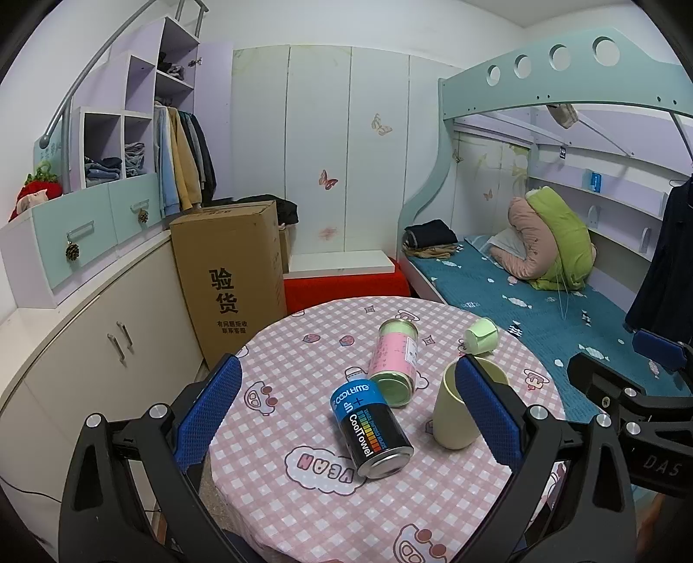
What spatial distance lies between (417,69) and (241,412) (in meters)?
2.052

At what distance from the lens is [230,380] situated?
0.320ft

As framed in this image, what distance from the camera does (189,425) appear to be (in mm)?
63

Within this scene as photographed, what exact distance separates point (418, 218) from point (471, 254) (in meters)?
0.458

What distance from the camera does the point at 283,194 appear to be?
1.665 metres

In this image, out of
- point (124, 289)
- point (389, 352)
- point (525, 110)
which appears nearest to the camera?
point (389, 352)

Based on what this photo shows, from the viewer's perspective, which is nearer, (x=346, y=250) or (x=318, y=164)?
(x=318, y=164)

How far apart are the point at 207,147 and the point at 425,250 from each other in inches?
60.69

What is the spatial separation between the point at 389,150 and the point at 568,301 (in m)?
1.462

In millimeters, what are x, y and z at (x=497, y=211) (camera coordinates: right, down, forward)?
(1226, -573, 1880)

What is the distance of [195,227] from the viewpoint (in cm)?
96.9

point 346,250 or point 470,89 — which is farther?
point 346,250

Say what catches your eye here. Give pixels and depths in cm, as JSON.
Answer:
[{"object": "cardboard box", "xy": [230, 277], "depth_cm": 109.0}]

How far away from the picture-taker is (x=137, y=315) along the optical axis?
74.1 centimetres

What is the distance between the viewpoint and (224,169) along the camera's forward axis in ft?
4.823

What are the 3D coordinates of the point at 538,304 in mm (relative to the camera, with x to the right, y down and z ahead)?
(994, 115, 1126)

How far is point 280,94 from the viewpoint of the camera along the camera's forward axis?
4.485 feet

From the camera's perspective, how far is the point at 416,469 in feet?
0.842
